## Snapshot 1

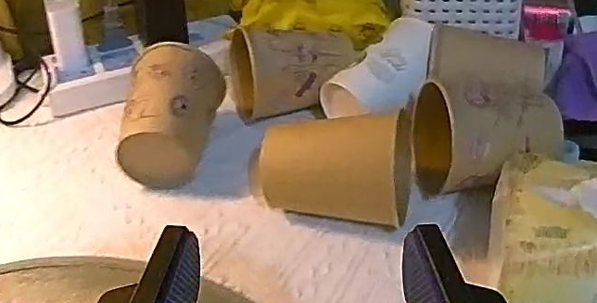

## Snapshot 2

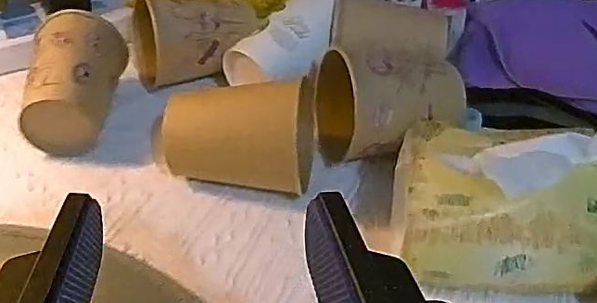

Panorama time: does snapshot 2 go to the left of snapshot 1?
no

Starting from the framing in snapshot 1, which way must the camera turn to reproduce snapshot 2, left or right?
right

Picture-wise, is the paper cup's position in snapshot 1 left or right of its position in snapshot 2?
right

